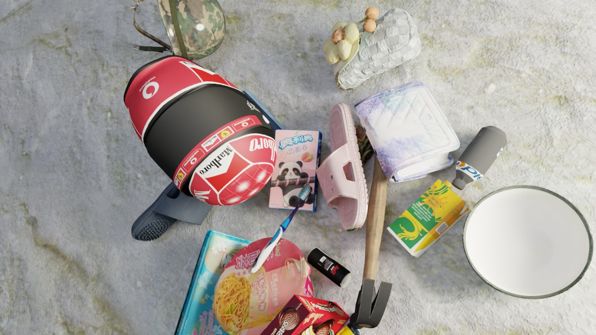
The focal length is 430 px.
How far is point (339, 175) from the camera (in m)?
0.722
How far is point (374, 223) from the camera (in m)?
0.676
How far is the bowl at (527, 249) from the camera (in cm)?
59.5
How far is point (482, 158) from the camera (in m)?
0.654
